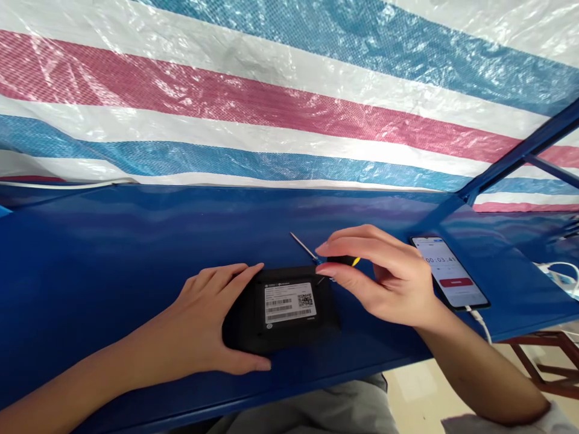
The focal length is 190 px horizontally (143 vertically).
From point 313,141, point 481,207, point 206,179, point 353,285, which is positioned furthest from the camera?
point 481,207

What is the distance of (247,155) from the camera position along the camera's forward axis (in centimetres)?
37.3

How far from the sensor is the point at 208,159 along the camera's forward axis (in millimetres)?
387

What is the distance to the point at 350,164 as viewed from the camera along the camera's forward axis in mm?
419

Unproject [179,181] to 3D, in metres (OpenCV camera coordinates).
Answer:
(-0.203, -0.090, 0.413)

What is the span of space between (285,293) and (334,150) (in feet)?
1.176

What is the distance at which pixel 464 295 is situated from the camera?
240mm

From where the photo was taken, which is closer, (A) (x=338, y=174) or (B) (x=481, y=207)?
(A) (x=338, y=174)

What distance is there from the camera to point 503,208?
1.975ft

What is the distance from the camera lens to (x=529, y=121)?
28.4 cm

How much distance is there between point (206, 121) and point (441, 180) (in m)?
0.548

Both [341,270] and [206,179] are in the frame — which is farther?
[206,179]

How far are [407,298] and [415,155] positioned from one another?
0.436 metres

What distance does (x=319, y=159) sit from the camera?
1.326ft

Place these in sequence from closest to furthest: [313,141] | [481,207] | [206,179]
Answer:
[313,141] → [206,179] → [481,207]

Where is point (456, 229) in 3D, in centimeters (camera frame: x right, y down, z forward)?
(54.7, 5.5, 52.7)

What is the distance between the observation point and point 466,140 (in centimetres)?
34.4

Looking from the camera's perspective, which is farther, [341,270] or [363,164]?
[363,164]

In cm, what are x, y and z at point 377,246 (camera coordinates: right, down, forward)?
(5.7, 2.5, 11.3)

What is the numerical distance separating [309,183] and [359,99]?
22.4 centimetres

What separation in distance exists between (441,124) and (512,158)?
8.40 inches

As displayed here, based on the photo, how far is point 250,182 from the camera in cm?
42.7

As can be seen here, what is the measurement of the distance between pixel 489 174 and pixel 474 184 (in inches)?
1.77
